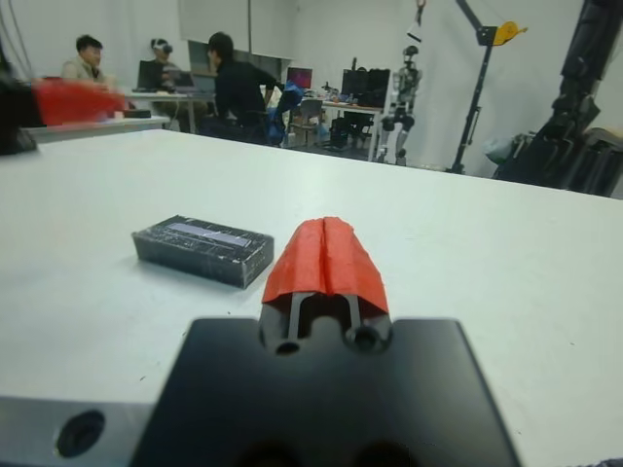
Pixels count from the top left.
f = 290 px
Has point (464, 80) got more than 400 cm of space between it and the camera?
No.
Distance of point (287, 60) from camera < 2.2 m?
No.
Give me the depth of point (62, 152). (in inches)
22.1 in.
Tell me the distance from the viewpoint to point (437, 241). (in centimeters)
33.8 cm.
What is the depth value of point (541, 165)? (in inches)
63.4 in.
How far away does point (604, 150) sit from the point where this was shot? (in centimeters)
200.3 cm.
